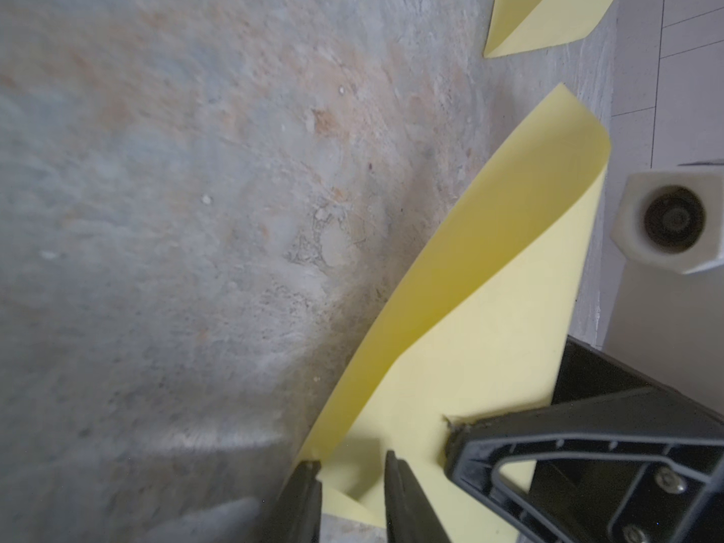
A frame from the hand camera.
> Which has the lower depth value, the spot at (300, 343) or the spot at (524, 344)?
The spot at (300, 343)
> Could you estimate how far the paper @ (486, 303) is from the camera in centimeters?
10.1 cm
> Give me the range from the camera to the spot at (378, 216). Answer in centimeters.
10.8 cm
